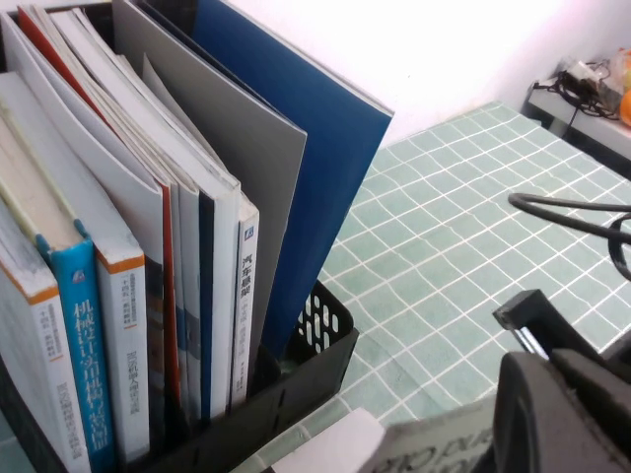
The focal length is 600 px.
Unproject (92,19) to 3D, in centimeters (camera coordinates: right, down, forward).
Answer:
(-15.9, -15.9, 42.6)

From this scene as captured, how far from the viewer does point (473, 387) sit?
0.613 m

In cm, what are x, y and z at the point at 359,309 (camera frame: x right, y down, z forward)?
(4.6, 7.3, 66.5)

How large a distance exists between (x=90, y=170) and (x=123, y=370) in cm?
11.1

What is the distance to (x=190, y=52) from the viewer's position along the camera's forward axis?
1.222ft

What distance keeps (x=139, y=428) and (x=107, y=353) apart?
8.1 cm

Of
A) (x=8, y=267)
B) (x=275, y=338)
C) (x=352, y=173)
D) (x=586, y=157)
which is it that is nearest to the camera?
(x=8, y=267)

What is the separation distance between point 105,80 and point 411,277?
1.524 feet

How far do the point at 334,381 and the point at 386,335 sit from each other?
12.3 cm

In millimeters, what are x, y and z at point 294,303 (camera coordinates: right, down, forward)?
(-18, 46, 466)

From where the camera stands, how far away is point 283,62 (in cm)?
39.9

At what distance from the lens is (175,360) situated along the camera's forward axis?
38.3 centimetres

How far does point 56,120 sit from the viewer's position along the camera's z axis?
13.20 inches

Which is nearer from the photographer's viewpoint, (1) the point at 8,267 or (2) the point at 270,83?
(1) the point at 8,267

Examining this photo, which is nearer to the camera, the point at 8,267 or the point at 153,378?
the point at 8,267

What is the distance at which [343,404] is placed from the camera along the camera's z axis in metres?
0.571

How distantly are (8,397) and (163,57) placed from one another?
29.7 centimetres

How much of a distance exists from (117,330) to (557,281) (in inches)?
23.85

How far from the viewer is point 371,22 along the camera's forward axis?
2.398 ft

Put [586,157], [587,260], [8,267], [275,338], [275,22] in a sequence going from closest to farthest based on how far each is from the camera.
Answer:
[8,267] < [275,338] < [275,22] < [587,260] < [586,157]

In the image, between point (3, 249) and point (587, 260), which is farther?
point (587, 260)

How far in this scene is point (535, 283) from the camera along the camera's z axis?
29.56 inches

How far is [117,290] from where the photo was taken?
0.947ft
